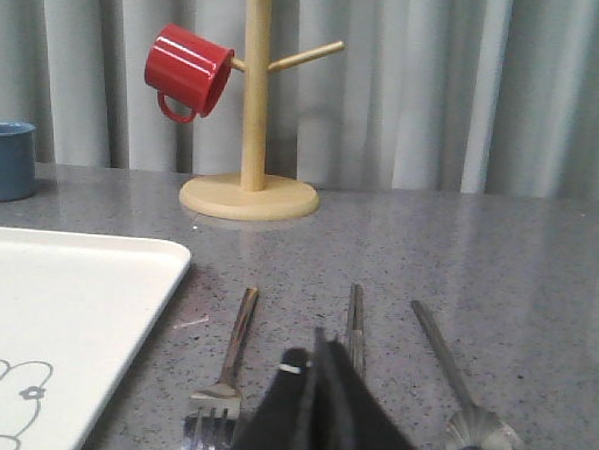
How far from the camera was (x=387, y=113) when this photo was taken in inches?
27.32

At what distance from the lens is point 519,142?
70.9 centimetres

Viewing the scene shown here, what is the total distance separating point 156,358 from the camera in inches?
12.54

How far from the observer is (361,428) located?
81 millimetres

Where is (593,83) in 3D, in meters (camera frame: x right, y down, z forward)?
(0.346, -0.166, 0.679)

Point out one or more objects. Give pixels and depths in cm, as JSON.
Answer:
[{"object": "fork", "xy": [217, 393], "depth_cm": 27.8}]

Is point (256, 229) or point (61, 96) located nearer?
point (256, 229)

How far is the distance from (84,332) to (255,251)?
0.172 meters

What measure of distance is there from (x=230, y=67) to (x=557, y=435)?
0.459 meters

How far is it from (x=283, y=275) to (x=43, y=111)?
1.546 feet

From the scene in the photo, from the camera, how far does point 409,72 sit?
2.188 ft

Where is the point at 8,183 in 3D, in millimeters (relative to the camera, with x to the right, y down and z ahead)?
(-284, -40, 569)

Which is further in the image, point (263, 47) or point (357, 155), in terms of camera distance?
point (357, 155)

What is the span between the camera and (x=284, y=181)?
2.173 feet

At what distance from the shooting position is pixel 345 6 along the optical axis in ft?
2.181

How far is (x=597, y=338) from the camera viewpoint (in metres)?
0.369

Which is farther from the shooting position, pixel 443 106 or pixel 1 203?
pixel 443 106

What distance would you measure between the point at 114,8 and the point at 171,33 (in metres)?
0.173
